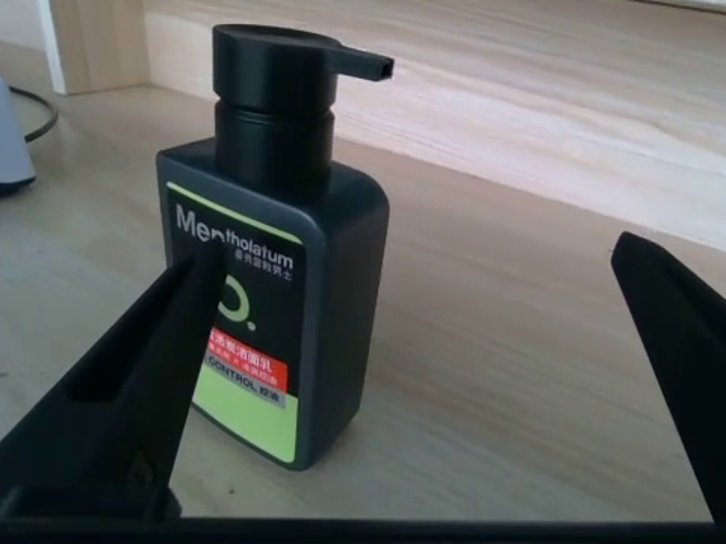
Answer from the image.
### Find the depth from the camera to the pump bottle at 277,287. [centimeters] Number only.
14.0

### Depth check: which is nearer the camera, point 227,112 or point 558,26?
point 227,112

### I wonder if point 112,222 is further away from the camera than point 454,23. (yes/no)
No.

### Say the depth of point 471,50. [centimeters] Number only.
40.5

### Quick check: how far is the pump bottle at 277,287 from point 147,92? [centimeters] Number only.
52.7

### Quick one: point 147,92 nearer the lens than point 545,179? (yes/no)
No.

